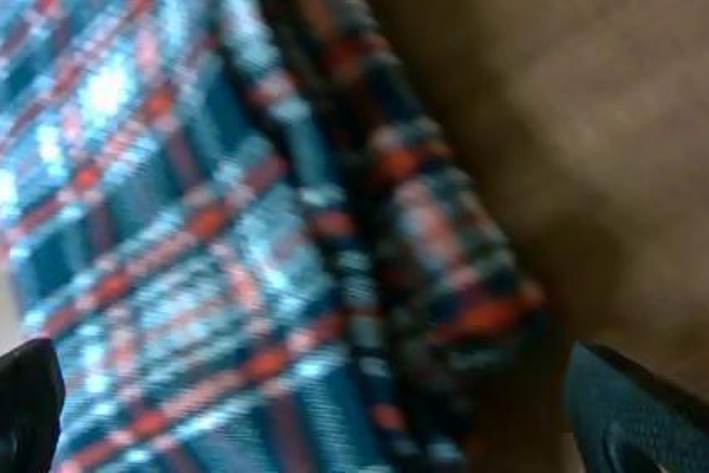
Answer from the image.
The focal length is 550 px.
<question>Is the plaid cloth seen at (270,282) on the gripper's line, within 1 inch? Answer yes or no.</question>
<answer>yes</answer>
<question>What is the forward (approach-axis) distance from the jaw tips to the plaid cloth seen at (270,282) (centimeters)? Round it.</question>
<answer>3 centimeters</answer>
